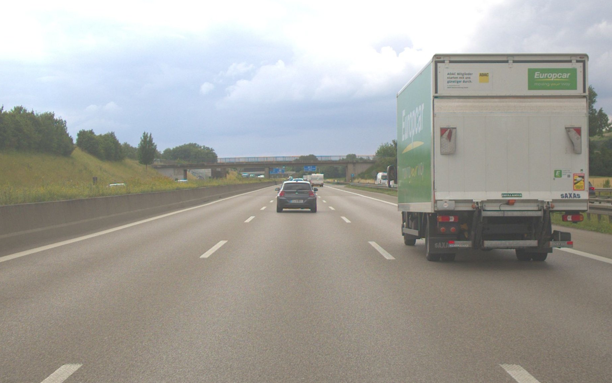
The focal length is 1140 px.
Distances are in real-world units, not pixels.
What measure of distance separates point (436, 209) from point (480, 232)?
77.3 inches

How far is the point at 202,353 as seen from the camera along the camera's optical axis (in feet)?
32.6

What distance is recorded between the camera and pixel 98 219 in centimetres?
3318

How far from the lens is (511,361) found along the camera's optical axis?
9504mm

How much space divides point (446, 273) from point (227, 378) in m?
9.72

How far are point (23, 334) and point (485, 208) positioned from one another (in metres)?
8.36

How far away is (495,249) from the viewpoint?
17.6 metres

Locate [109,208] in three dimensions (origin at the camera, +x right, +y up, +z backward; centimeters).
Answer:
(-609, -51, -3538)

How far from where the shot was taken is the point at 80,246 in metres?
24.7

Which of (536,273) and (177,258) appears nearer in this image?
(536,273)

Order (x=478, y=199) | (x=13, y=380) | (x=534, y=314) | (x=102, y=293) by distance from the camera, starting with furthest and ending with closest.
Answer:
1. (x=478, y=199)
2. (x=102, y=293)
3. (x=534, y=314)
4. (x=13, y=380)

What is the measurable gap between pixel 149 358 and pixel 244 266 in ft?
31.5

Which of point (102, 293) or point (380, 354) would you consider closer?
point (380, 354)

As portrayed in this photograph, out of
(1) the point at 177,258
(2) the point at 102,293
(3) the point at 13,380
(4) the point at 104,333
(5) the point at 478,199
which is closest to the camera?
(3) the point at 13,380

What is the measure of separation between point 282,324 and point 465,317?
2.01 meters

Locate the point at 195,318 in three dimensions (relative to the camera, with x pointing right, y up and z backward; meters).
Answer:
(-1.18, -1.35, -12.27)

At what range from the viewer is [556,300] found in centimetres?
1414

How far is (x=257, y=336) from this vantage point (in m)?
10.9

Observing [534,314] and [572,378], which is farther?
[534,314]

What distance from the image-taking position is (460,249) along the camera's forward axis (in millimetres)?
19177

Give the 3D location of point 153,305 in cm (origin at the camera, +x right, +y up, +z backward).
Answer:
(-179, -133, -1338)

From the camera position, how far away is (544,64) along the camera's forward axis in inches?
682

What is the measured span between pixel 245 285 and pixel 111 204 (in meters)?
20.7
